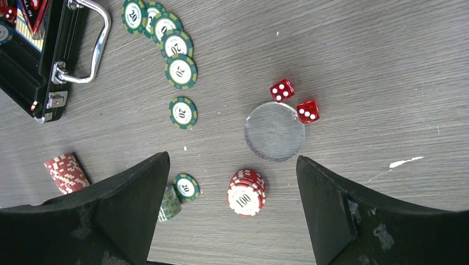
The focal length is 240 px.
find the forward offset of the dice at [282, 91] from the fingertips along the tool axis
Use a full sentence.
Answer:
To be level with the dice at [282, 91], the gripper must still advance 8.8 centimeters.
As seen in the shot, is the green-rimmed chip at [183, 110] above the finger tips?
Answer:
Yes.
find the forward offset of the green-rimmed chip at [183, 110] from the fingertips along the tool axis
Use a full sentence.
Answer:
To be level with the green-rimmed chip at [183, 110], the gripper must still advance 12.1 centimeters.
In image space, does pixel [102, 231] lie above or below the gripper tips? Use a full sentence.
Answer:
Pixel [102, 231] appears below the gripper tips in the photo.
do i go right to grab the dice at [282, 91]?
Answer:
yes
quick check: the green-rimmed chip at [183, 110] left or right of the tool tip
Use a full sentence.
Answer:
For alignment with the green-rimmed chip at [183, 110], the direction of travel is left.
